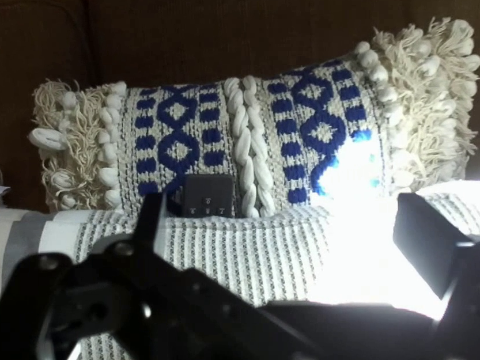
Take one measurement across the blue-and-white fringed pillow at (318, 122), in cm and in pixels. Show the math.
True size ≈ 43.8 cm
Edges: (43, 167), (471, 98)
Size in the image = √((471 - 43)² + (167 - 98)²) = 434 px
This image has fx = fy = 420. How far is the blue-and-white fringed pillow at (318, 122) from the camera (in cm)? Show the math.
Depth = focal length · true size / size in the image = 420 · 43.8 / 434 = 42.4 cm
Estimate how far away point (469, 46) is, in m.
0.41
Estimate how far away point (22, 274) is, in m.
0.10
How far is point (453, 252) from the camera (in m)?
0.13
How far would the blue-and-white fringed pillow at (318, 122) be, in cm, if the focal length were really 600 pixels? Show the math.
Depth = focal length · true size / size in the image = 600 · 43.8 / 434 = 60.6 cm
